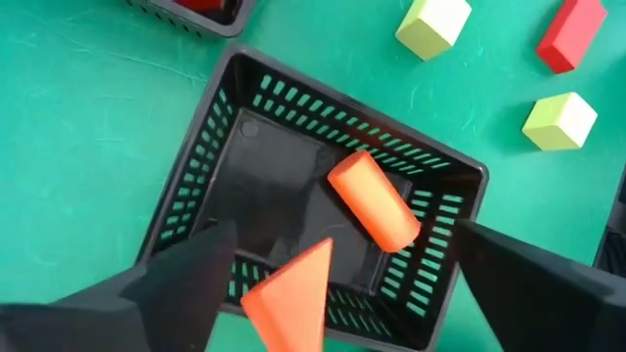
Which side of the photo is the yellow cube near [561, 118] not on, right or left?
Left.
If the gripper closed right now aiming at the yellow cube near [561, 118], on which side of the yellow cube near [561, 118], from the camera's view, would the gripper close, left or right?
Left.
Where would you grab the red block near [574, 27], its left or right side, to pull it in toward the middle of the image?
Left.
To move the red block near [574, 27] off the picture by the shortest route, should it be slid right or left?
Right.
